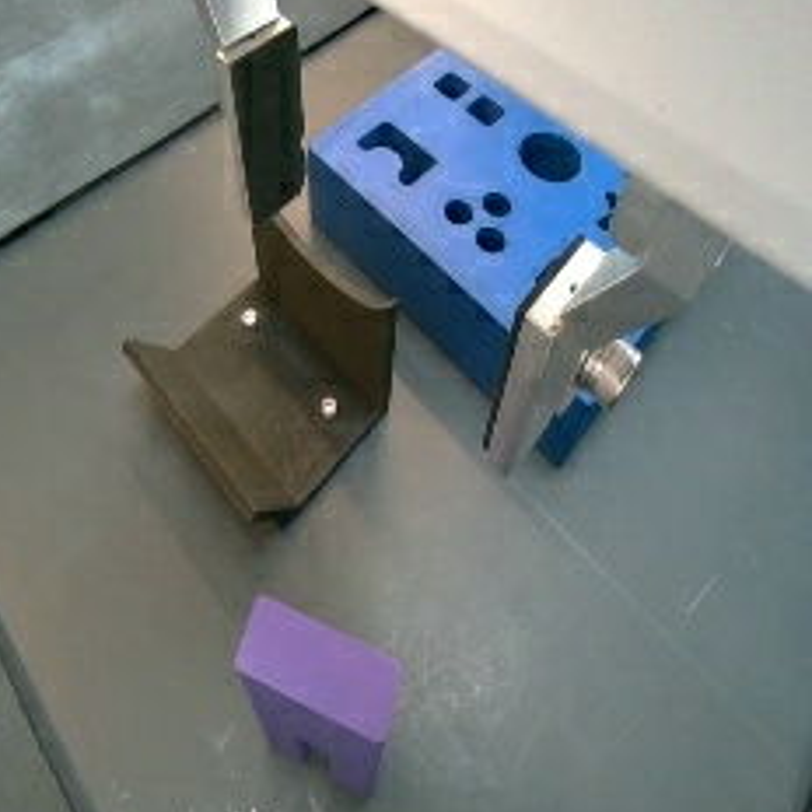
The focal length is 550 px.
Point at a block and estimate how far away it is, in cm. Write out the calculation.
Location: (313, 687)
Edges: (236, 658), (388, 731)
Size in pixels = √((388 − 236)² + (731 − 658)²) = 169 px
Actual size ≈ 5.2 cm
Depth = focal length × actual size / size in pixels = 550 × 5.2 / 169 = 16.9 cm
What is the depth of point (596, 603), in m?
0.292
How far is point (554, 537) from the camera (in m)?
0.308
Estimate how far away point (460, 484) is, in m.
0.322
